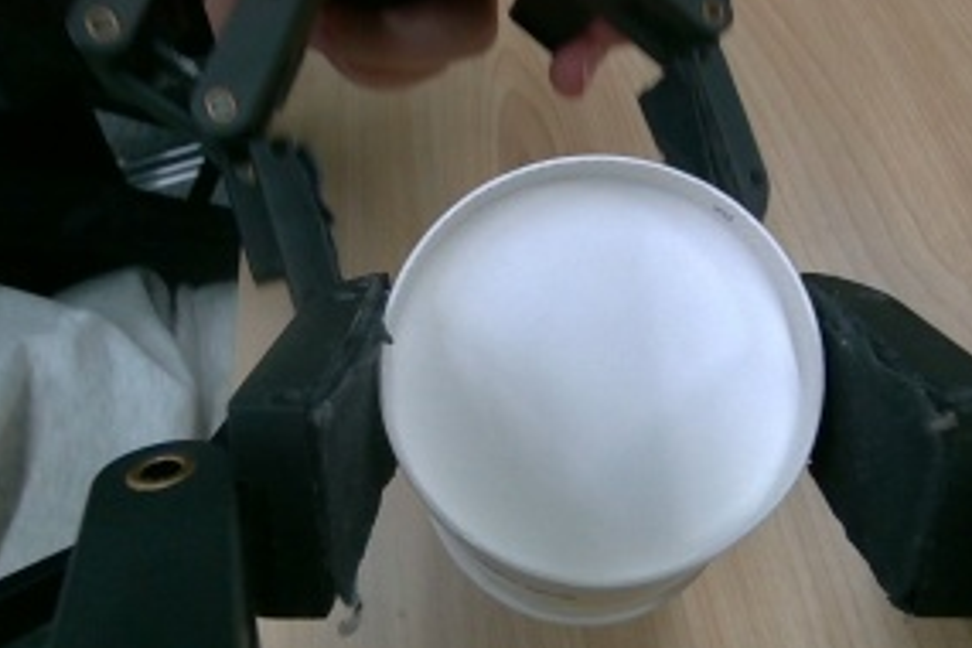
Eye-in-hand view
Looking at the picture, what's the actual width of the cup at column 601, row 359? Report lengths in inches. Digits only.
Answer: 2.0
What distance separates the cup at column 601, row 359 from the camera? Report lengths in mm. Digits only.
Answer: 87
